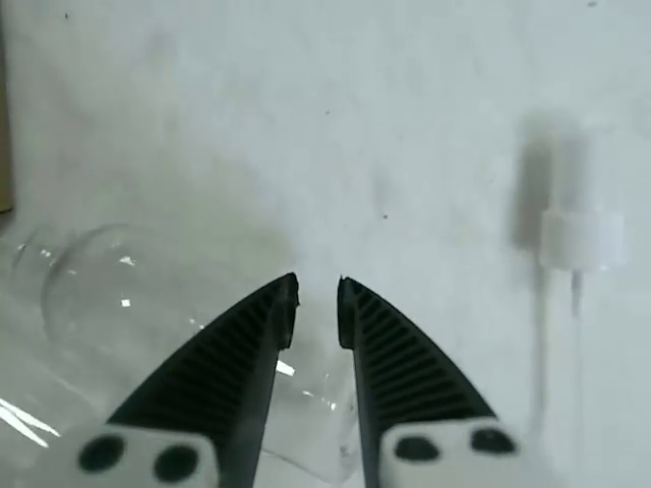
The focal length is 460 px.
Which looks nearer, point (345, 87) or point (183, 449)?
point (183, 449)

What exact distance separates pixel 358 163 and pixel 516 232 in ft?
0.200

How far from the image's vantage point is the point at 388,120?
153 millimetres

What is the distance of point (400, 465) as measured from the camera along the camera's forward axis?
0.073 meters

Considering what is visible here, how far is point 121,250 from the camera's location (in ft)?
0.522

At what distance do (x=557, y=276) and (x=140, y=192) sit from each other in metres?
0.150

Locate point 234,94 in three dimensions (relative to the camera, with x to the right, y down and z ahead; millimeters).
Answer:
(-34, -50, 152)

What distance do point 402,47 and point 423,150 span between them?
0.034m

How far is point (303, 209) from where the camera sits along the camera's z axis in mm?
159

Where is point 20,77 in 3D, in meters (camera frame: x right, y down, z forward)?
(-0.101, -0.054, 0.147)

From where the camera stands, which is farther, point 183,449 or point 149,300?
point 149,300

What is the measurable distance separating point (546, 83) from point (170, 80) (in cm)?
12.4

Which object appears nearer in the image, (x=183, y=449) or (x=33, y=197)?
(x=183, y=449)

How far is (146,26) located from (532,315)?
0.165 metres

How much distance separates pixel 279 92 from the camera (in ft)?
0.499

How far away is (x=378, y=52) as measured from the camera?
14.8 centimetres

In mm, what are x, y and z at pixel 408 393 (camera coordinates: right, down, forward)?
(14, 30, 92)

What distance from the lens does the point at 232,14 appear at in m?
0.146

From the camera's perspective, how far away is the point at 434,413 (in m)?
0.086

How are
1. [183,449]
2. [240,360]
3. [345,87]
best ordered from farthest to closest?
[345,87] > [240,360] > [183,449]

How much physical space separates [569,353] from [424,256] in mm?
66

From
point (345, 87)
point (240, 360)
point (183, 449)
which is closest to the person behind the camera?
point (183, 449)

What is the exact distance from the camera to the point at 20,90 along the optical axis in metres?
0.149
